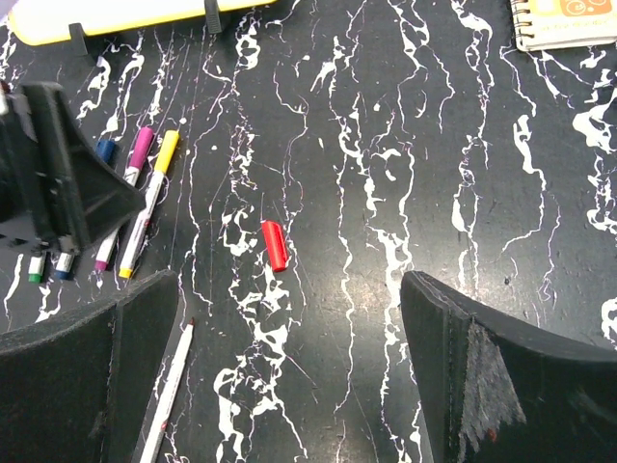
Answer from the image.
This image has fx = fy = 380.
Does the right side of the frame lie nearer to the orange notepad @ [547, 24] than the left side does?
Yes.
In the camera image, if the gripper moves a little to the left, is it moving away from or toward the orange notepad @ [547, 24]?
Away from.
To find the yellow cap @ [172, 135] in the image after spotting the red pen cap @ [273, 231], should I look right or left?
Left.
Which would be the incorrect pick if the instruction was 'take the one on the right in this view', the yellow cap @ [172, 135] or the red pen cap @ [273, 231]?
The yellow cap.
